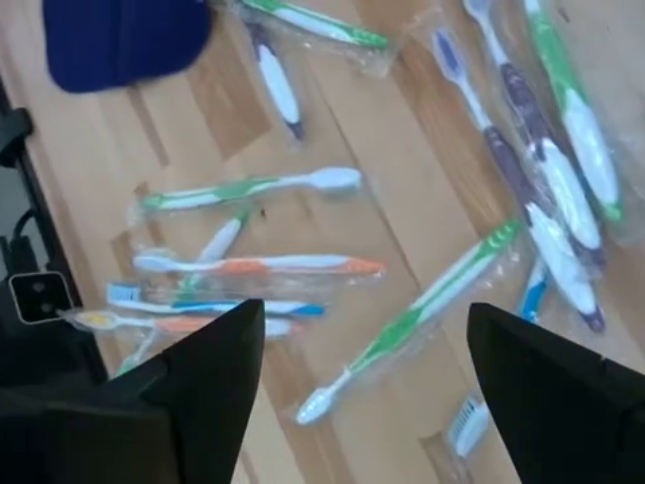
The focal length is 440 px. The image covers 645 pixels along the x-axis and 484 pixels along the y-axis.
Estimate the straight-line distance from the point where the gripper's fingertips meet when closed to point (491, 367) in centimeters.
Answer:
3.0

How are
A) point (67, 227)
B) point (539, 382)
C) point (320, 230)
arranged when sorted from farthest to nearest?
point (67, 227) > point (320, 230) > point (539, 382)

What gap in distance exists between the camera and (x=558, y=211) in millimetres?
220

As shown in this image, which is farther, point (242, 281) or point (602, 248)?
point (242, 281)

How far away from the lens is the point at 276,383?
0.30m

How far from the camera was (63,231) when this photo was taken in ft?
1.28

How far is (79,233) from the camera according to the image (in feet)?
1.25

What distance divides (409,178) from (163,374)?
0.730 ft

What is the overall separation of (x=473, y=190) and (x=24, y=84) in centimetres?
41.7

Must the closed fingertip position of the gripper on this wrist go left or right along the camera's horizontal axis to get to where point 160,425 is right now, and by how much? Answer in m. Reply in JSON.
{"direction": "left", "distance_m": 0.032}

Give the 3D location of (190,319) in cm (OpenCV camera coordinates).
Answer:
(-9.7, 5.7, 32.0)

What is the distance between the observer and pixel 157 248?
0.34 m

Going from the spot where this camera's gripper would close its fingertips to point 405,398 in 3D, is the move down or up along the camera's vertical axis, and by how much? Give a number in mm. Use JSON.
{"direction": "down", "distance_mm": 78}

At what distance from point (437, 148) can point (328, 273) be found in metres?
0.10

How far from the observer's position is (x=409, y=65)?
26.6cm

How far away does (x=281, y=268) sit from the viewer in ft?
0.95

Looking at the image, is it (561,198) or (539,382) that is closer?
(539,382)

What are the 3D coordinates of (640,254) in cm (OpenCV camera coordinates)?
(16.3, 0.7, 22.0)

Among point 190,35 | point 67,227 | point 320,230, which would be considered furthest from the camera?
point 67,227

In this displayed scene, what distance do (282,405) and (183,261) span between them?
12.5 centimetres

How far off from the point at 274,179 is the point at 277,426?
17.3 cm

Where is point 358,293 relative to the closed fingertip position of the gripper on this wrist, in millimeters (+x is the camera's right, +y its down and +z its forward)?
(11, 14, 171)

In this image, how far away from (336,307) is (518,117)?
0.509ft

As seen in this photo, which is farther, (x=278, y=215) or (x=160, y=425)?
(x=278, y=215)

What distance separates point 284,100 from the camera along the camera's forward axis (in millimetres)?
294

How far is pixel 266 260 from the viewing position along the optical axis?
0.29 meters

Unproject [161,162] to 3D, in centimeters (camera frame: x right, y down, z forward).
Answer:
(-12.6, -6.3, 34.4)
